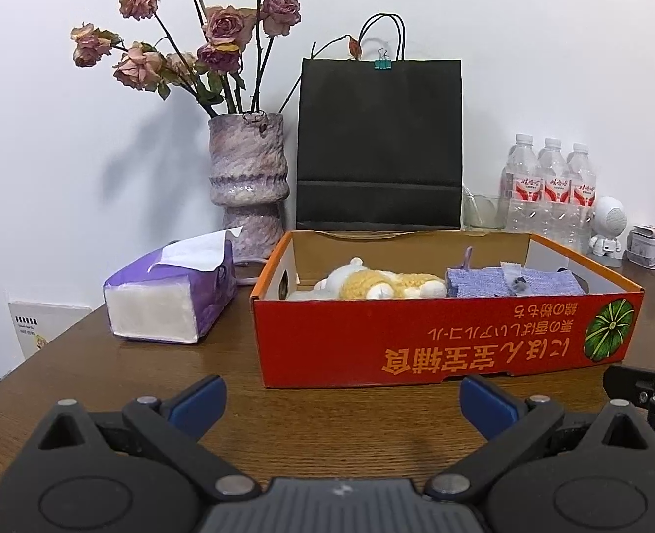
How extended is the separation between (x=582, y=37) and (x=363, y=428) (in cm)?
82.1

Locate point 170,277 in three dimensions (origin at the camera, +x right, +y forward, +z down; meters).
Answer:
(-0.141, 0.310, 0.009)

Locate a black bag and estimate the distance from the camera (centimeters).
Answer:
(379, 143), 53.9 centimeters

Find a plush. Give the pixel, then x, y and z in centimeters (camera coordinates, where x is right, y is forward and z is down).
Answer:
(381, 284), at (4.5, 30.6, 1.4)

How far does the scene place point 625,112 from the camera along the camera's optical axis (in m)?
0.542

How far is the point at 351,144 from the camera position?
1.786 feet

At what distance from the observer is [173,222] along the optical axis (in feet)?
2.379

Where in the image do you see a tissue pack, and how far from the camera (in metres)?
(174, 296), 0.311 metres

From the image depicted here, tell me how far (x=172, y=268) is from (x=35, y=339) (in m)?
0.986

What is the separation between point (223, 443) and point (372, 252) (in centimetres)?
30.8

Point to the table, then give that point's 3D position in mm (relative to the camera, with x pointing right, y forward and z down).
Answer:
(75, 375), at (-230, 266, 94)

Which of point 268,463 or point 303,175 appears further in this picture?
point 303,175

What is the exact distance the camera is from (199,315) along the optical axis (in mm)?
326

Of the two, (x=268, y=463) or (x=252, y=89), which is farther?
(x=252, y=89)

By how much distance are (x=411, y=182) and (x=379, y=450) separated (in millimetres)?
432

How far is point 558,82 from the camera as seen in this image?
555mm

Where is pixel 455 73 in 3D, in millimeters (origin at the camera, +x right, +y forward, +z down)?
(189, 481, -296)

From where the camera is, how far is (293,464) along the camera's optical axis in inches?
7.35

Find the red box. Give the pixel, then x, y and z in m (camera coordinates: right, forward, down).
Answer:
[445, 335], at (0.080, 0.240, 0.047)

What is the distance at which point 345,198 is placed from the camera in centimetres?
56.3

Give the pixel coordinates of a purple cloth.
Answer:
(479, 283)

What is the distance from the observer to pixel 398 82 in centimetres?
51.5

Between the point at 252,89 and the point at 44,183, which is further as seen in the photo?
the point at 44,183
